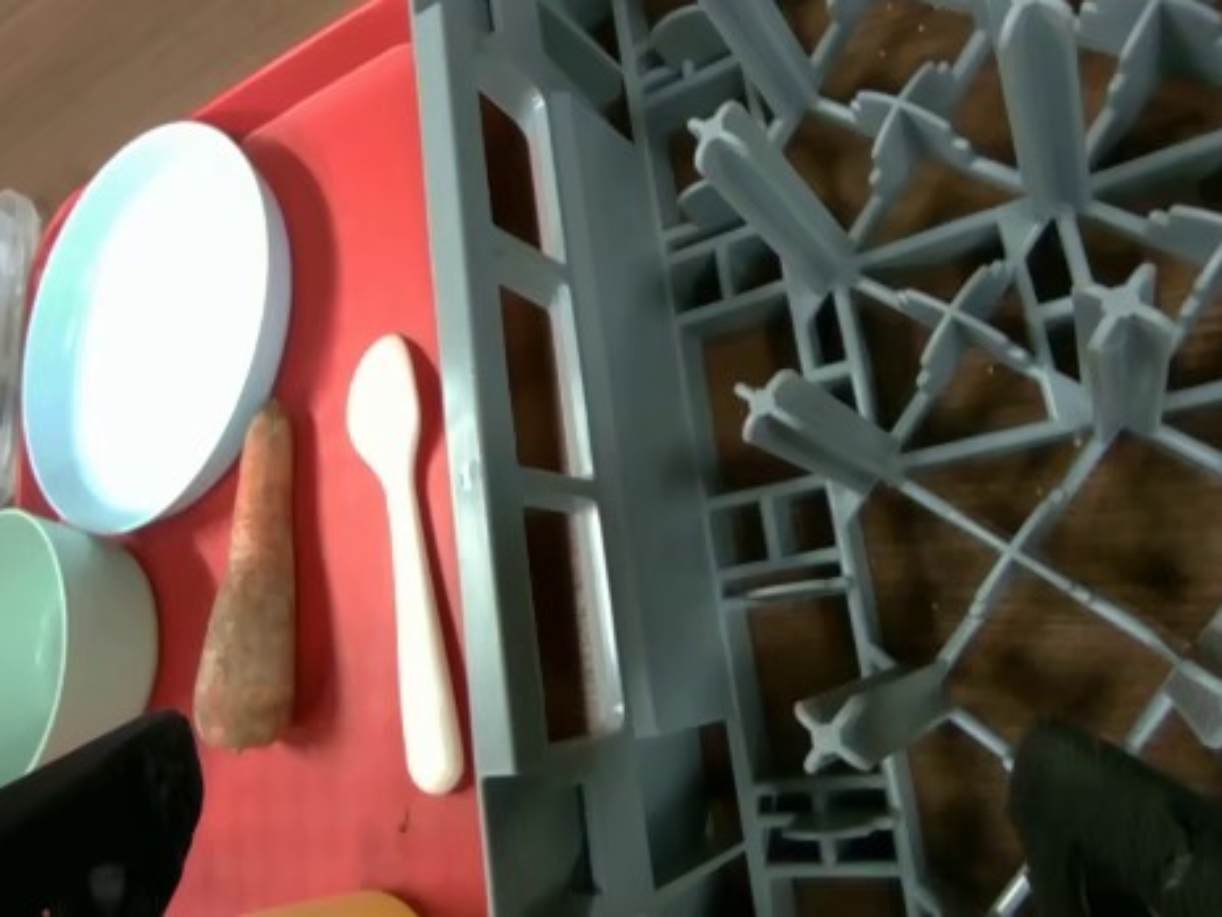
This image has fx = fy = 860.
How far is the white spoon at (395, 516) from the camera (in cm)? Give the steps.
Actual size ≈ 15.4 cm
Opposite edges: (374, 343), (430, 792)
Size in pixels = sqrt((430 - 374)^2 + (792 - 343)^2) = 452 px
Distance from the camera = focal length * actual size / size in pixels = 860 * 15.4 / 452 = 29.3 cm
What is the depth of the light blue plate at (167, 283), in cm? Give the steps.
Actual size ≈ 18.1 cm
Opposite edges: (107, 532), (208, 126)
Size in pixels = sqrt((208 - 107)^2 + (532 - 126)^2) = 418 px
Distance from the camera = focal length * actual size / size in pixels = 860 * 18.1 / 418 = 37.2 cm
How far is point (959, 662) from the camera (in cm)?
20.2
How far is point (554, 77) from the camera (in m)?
0.221
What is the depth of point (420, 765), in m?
0.270
